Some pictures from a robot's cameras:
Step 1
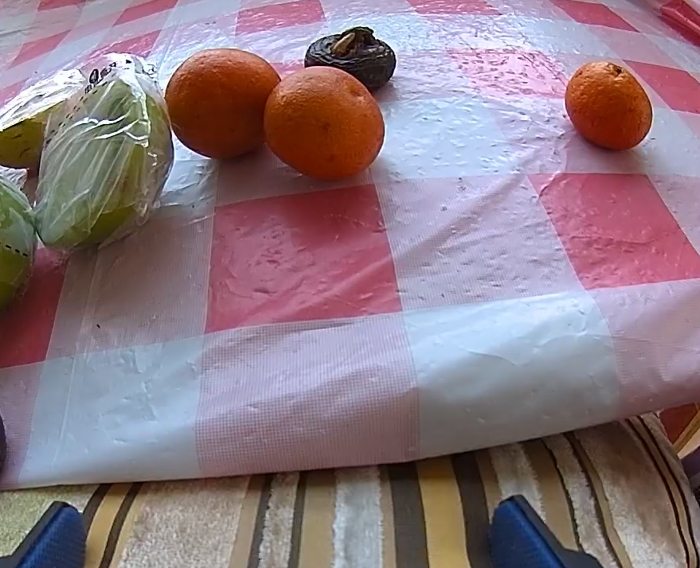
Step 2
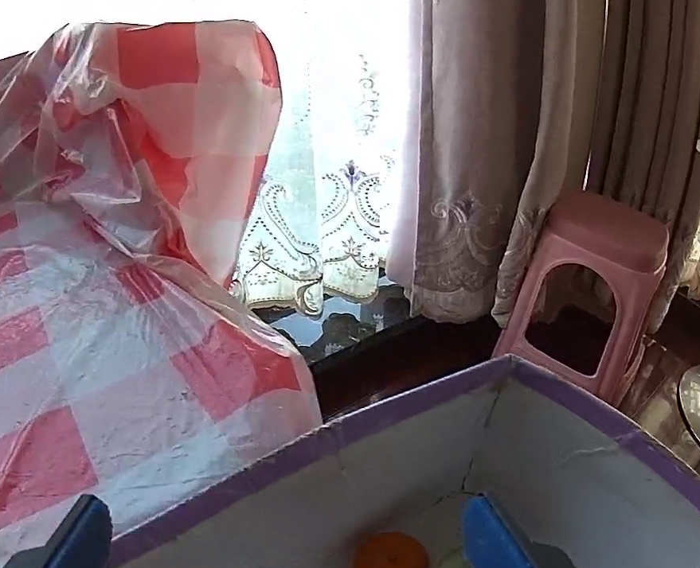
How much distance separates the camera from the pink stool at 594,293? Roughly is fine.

135 cm

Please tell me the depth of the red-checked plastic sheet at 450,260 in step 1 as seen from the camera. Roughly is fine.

15 cm

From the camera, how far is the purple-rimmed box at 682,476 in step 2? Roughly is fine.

18 cm

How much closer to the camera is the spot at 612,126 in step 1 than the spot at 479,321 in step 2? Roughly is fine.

111 cm

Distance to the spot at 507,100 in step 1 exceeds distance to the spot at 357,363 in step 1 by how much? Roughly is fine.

8 cm

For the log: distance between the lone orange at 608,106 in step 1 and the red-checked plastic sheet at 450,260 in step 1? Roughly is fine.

10 cm

